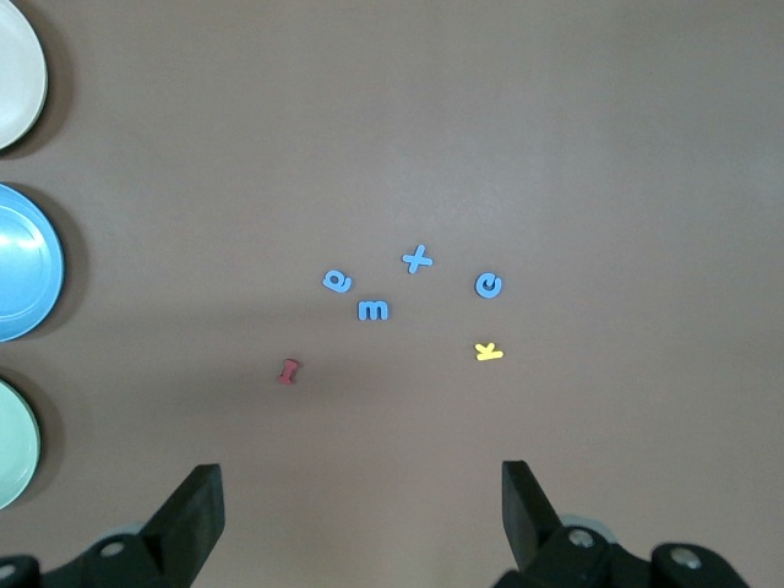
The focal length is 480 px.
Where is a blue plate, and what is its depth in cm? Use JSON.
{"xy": [31, 251], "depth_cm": 57.9}
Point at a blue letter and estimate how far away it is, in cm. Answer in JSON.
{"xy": [371, 309], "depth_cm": 59.8}
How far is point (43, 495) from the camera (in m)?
0.62
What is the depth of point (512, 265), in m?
0.60
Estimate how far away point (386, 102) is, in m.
0.57
